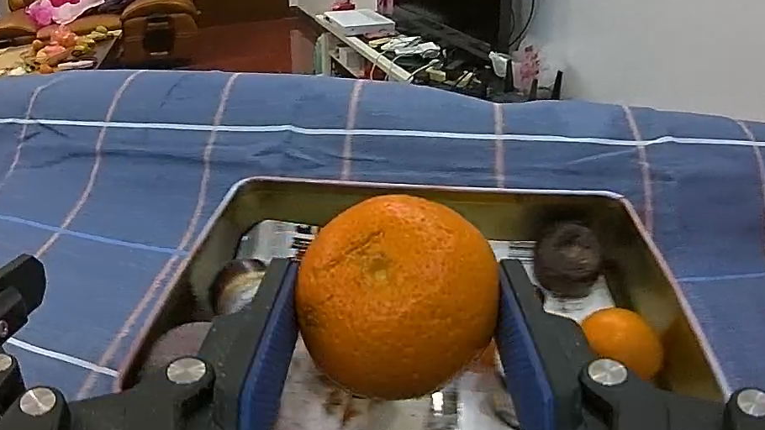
How wide does the hand have to open to take the large orange at (397, 282)?
Options: 0.9 inches | 1.6 inches
1.6 inches
What is the distance between the camera and the large orange at (397, 282)?
Options: 3.8 inches | 2.5 inches
3.8 inches
